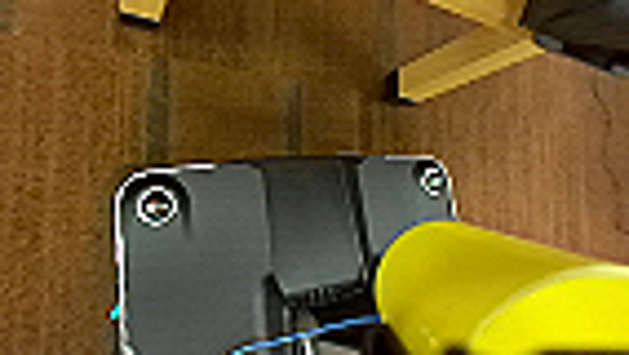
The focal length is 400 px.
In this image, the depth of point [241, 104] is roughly 98cm.
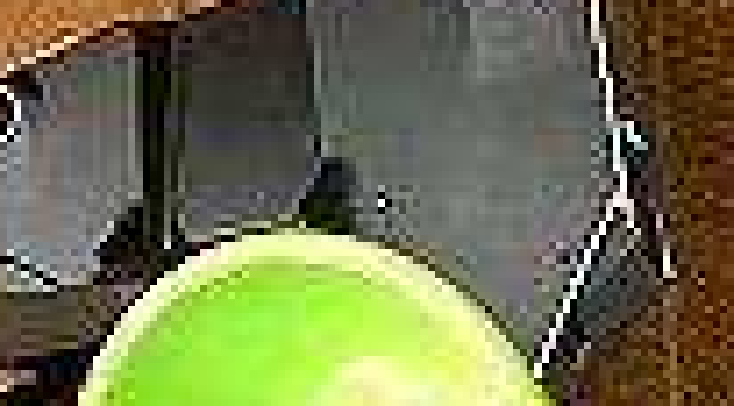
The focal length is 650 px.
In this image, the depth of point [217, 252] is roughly 15cm.
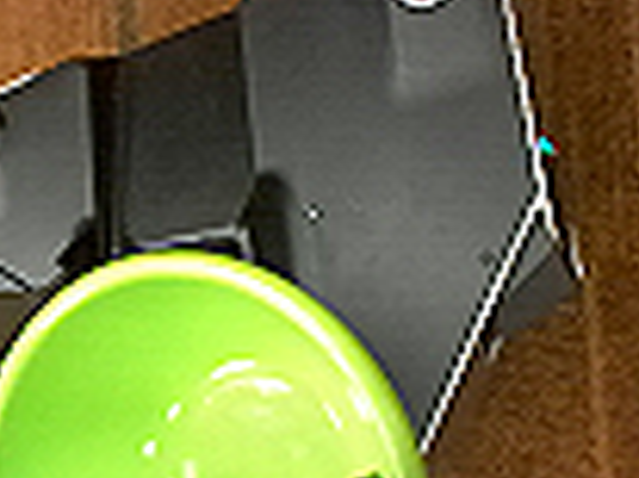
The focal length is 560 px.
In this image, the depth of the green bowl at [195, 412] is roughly 17cm.
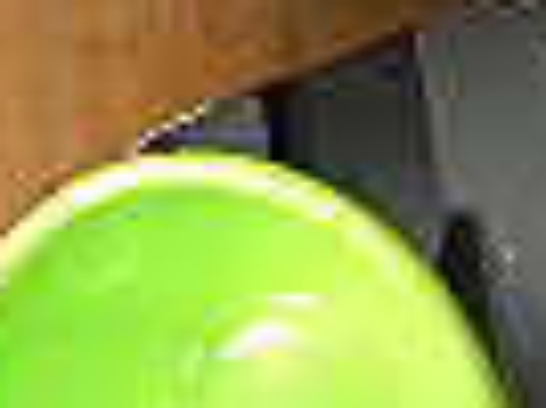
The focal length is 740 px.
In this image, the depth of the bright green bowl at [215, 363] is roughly 18cm.
